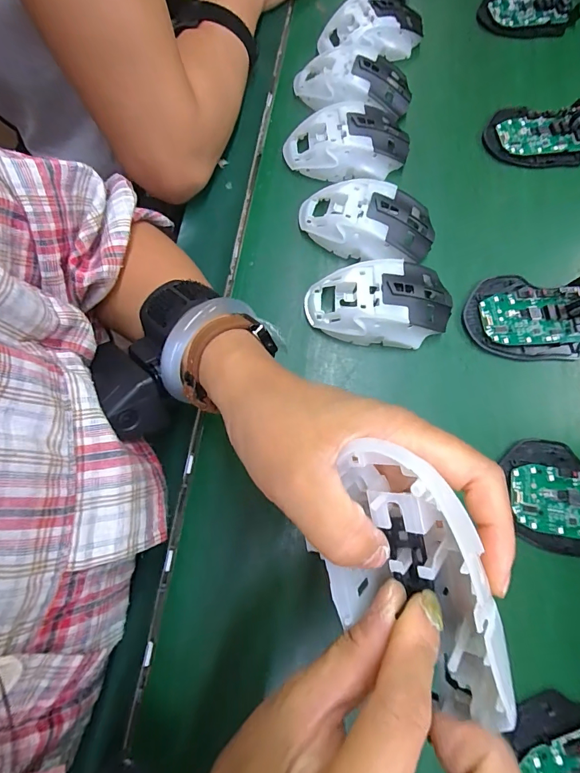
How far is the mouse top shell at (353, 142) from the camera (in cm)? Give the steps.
Endpoints: (282, 147), (409, 140)
True size ~ 11.5 cm
Size in the image = sqrt((409 - 282)**2 + (147 - 140)**2) = 127 px
Focal length ~ 390 px
Distance = focal length * true size / size in the image = 390 * 11.5 / 127 = 35.3 cm
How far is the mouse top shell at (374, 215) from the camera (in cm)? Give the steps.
Endpoints: (297, 220), (431, 223)
True size ~ 11.4 cm
Size in the image = sqrt((431 - 297)**2 + (223 - 220)**2) = 134 px
Distance = focal length * true size / size in the image = 390 * 11.4 / 134 = 33.2 cm
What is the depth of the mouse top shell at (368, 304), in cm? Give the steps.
Endpoints: (304, 296), (451, 311)
True size ~ 11.7 cm
Size in the image = sqrt((451 - 304)**2 + (311 - 296)**2) = 148 px
Distance = focal length * true size / size in the image = 390 * 11.7 / 148 = 30.8 cm
